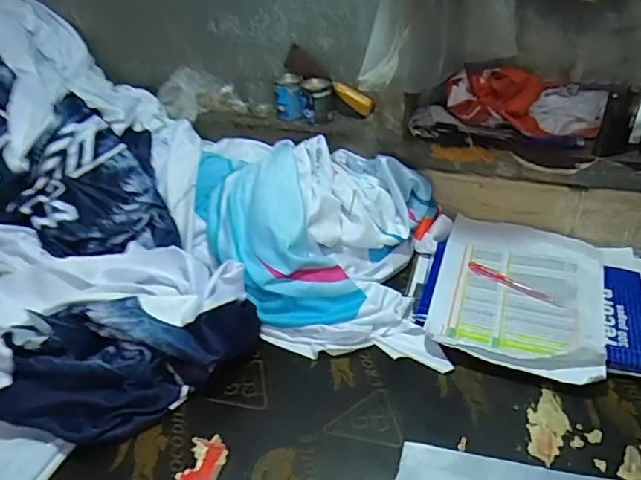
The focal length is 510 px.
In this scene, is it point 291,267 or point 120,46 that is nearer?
point 291,267

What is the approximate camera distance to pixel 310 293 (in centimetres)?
70.0

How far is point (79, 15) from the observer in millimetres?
910

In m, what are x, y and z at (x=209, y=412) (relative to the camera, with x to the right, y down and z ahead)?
(-0.136, 0.210, 0.618)

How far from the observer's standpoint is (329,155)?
800 millimetres

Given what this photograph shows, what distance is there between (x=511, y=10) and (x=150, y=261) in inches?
23.84

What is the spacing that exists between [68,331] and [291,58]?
0.541m

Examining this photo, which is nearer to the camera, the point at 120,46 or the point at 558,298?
the point at 558,298

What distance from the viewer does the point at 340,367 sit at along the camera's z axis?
2.161 ft

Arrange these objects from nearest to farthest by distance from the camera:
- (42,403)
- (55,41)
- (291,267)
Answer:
(42,403), (291,267), (55,41)

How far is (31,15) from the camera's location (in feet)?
2.832

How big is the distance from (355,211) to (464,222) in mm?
192

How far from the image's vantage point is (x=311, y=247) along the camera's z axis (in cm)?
72.7

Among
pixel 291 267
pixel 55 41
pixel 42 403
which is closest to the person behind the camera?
pixel 42 403

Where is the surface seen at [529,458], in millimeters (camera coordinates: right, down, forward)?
(225, 235, 543)

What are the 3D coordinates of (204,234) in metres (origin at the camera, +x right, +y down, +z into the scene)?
(-0.181, -0.009, 0.791)

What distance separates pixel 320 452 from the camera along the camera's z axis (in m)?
0.565

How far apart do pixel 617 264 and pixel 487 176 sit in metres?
0.229

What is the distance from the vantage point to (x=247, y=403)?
0.628 m

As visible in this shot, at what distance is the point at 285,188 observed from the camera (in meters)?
0.748

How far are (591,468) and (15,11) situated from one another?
1.066 meters

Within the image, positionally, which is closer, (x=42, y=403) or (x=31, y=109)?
(x=42, y=403)

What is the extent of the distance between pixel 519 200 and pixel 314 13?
432mm
